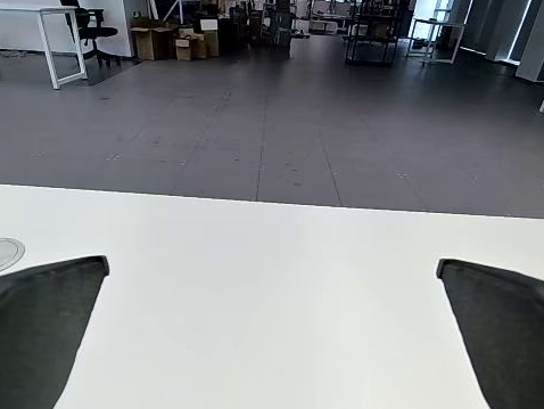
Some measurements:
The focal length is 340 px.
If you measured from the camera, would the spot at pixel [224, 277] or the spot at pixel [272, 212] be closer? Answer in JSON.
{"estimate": "spot at pixel [224, 277]"}
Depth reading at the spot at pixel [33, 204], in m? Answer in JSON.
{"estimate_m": 0.393}
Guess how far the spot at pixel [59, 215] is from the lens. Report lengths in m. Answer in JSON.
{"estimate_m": 0.376}
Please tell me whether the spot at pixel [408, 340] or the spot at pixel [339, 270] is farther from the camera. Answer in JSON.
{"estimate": "spot at pixel [339, 270]"}
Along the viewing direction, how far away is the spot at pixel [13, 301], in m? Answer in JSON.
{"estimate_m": 0.064}
